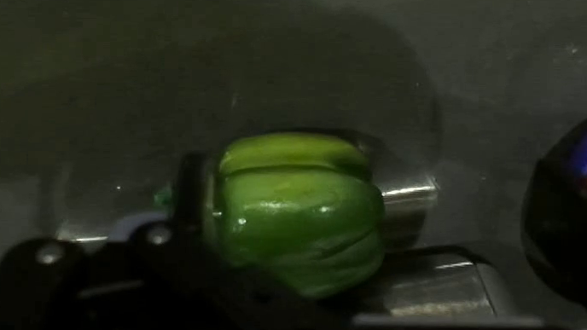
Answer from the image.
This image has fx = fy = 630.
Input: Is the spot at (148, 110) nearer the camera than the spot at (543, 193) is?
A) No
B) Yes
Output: A
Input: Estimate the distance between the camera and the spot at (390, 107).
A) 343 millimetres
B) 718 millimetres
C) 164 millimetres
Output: A
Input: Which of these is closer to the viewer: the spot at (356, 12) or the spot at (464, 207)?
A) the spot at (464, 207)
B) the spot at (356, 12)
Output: B
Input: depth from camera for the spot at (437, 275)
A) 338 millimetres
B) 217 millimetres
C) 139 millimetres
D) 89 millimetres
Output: A
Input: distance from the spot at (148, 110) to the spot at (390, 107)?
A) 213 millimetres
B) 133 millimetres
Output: B
